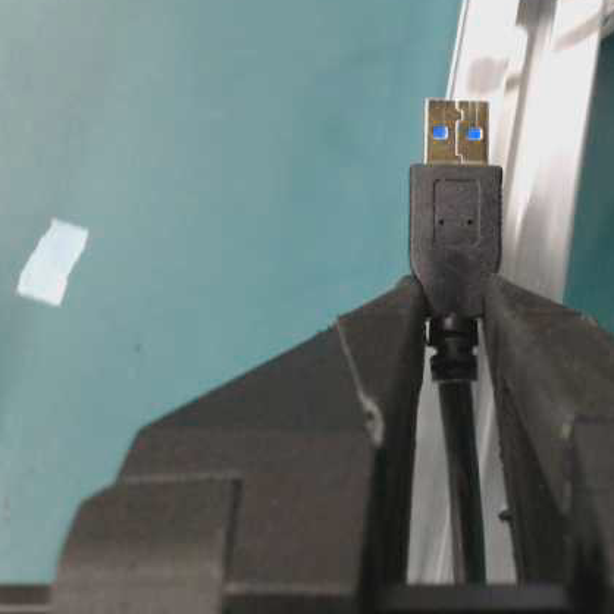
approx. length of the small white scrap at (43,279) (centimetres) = 1.8
